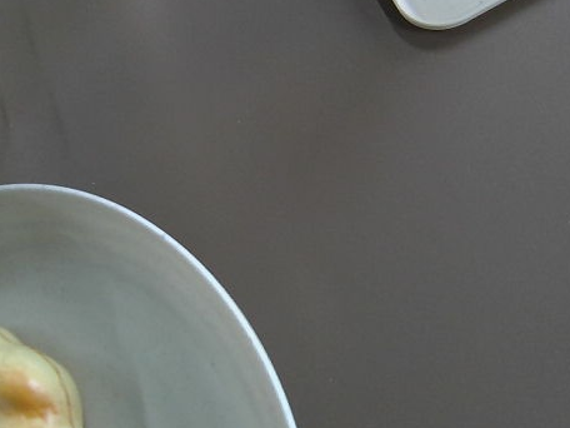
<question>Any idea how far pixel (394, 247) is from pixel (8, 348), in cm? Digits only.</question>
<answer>26.0</answer>
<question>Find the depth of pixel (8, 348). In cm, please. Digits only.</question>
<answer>18.9</answer>
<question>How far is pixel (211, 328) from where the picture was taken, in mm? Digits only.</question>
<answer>181</answer>
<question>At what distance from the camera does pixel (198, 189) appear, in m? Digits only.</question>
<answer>0.437</answer>
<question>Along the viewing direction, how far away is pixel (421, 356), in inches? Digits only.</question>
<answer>14.6</answer>
